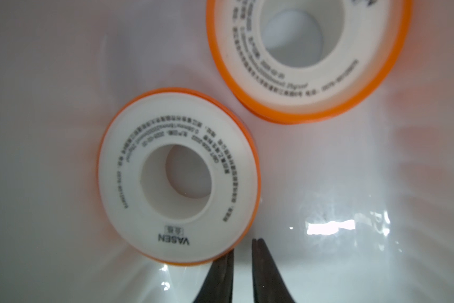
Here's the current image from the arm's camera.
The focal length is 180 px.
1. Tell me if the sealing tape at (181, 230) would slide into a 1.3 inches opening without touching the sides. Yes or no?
no
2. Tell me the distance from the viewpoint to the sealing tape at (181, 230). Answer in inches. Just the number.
3.0
